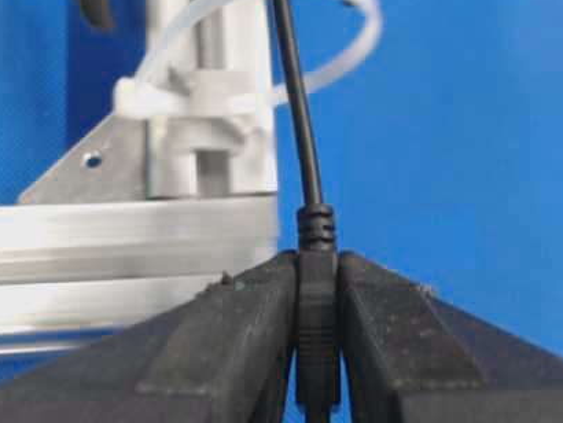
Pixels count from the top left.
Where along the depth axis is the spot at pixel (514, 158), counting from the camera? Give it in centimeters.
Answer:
24cm.
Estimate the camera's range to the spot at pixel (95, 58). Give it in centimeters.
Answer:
24cm.
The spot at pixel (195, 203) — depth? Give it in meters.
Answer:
0.20m.
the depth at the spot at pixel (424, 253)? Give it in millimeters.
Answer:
228mm.
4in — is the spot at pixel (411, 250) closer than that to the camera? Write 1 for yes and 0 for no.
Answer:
0
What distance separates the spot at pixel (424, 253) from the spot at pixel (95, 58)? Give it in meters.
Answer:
0.10m.
